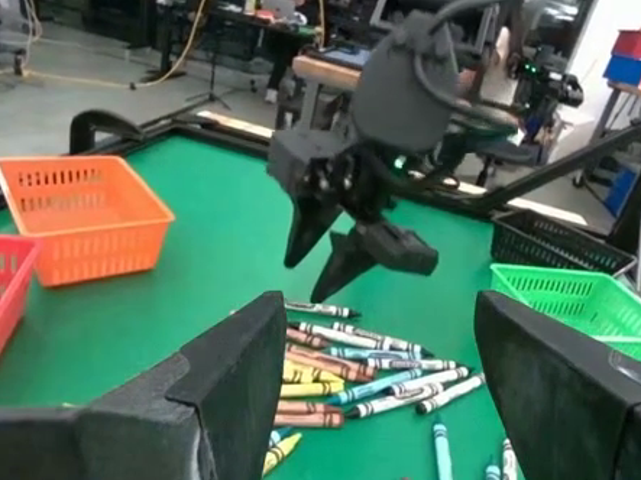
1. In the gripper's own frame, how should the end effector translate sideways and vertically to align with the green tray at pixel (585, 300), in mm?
Right: 243 mm / down: 173 mm.
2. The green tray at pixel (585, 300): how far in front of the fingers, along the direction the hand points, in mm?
About 329 mm.
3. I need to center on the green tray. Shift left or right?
Right.
